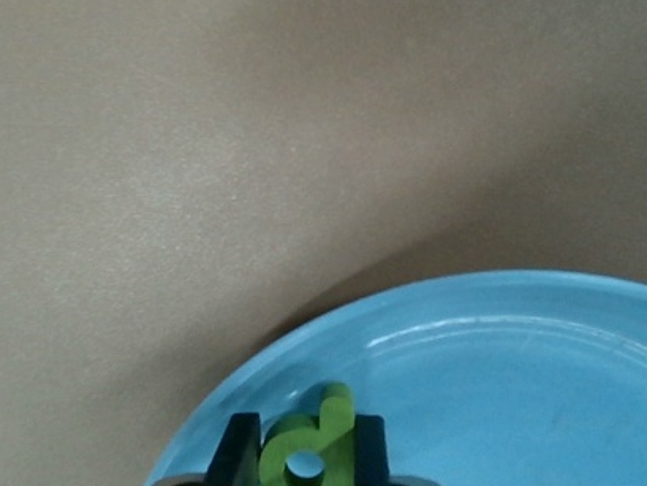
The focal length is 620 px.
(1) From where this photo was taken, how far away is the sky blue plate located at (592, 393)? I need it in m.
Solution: about 0.159 metres
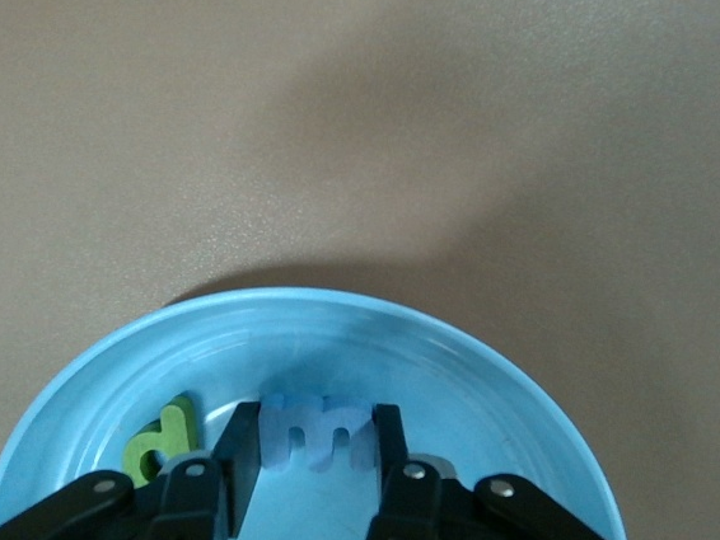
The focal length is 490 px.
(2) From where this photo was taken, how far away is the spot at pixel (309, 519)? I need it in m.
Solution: about 0.171 metres
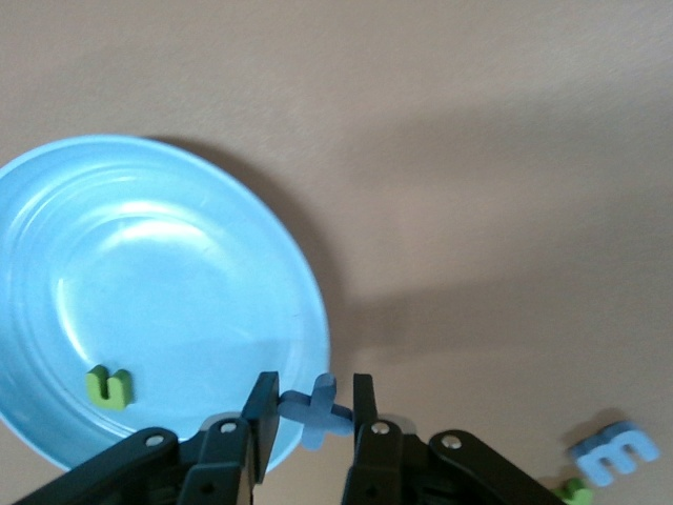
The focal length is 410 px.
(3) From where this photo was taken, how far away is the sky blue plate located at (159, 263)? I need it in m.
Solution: about 0.215 metres
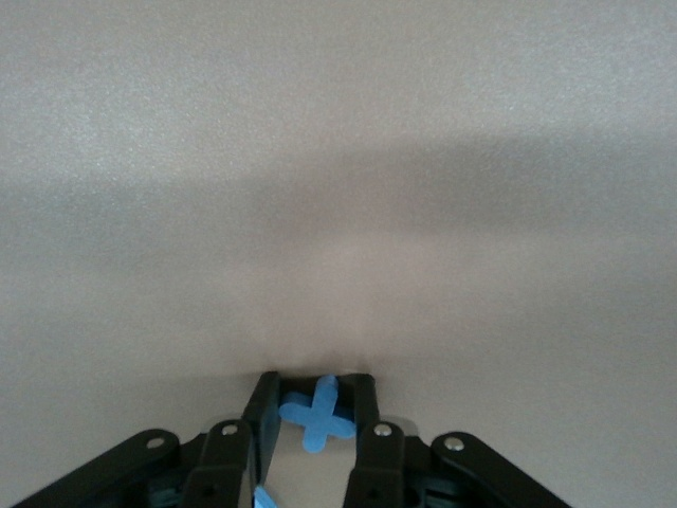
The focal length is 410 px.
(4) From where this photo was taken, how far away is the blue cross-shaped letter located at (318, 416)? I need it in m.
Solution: about 0.149 metres
